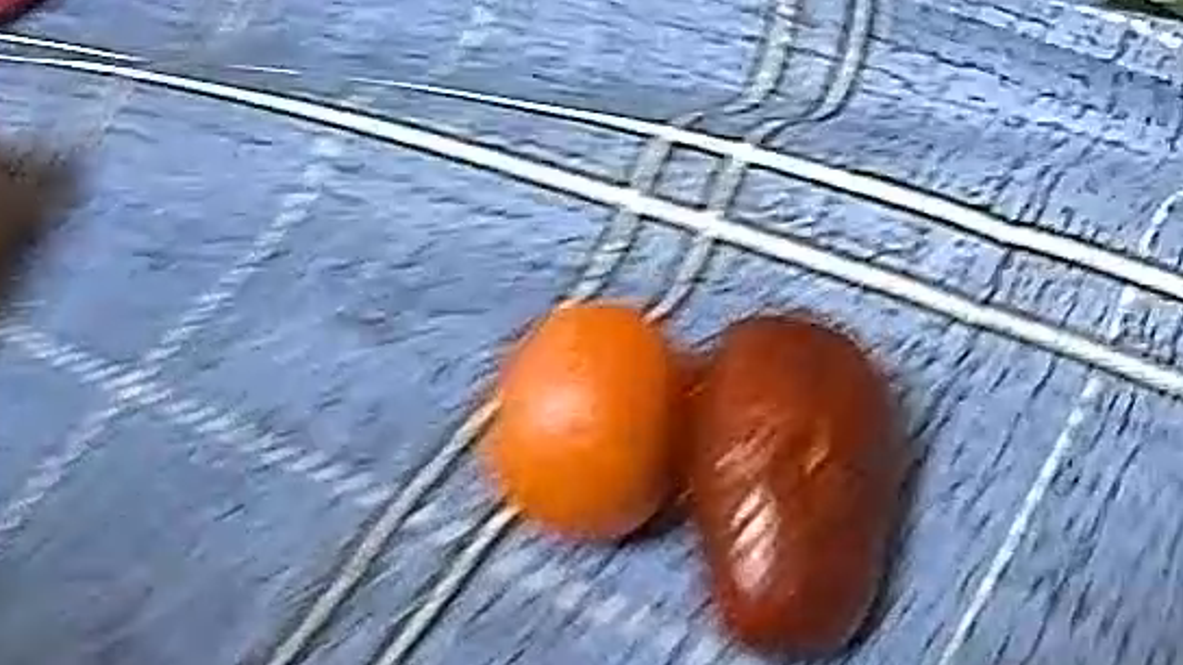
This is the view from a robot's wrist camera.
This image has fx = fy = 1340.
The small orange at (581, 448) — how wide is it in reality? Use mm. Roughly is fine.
around 26 mm
